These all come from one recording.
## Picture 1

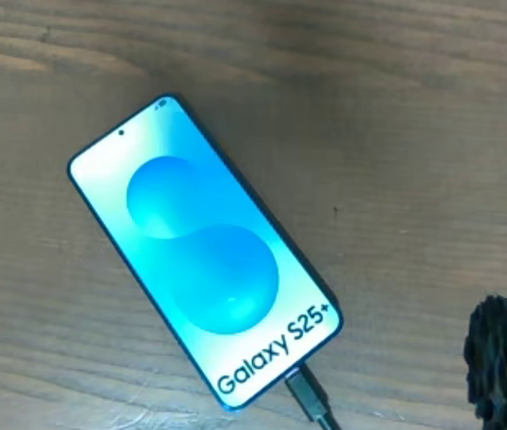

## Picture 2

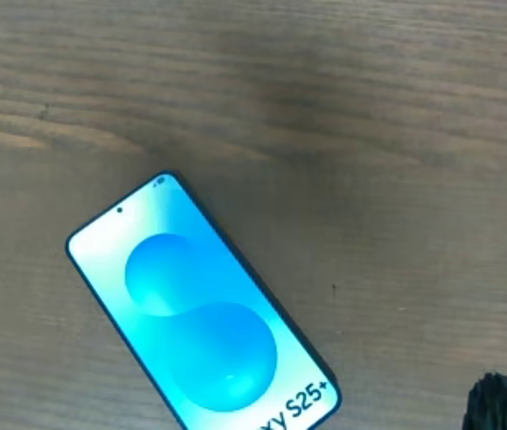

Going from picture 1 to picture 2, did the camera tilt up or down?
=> up
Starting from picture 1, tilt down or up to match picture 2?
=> up
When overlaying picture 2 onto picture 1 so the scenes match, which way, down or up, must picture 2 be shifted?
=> up
